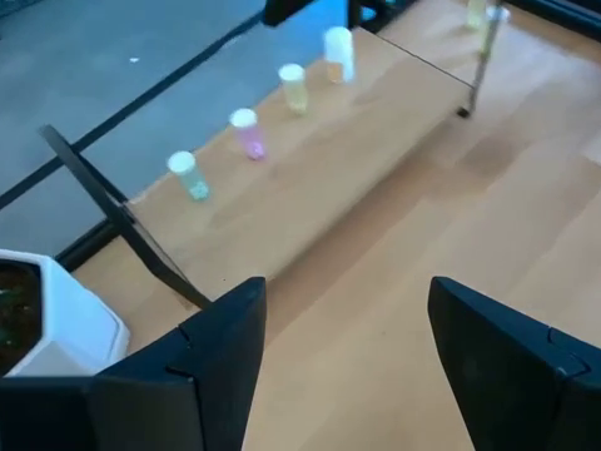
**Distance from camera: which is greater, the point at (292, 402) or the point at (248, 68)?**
Probably the point at (248, 68).

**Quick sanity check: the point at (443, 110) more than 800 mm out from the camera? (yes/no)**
no

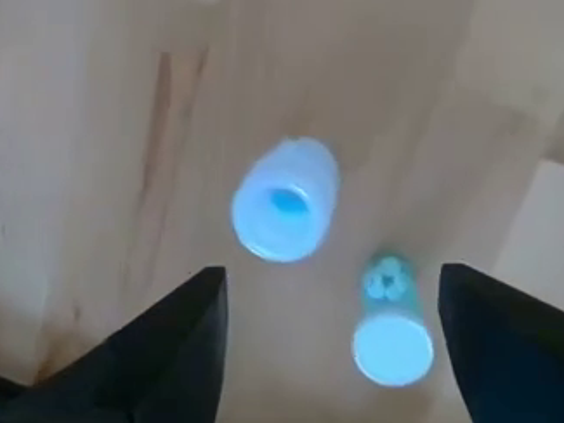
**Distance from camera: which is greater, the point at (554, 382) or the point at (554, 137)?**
Probably the point at (554, 137).

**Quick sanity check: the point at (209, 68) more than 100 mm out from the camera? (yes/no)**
yes

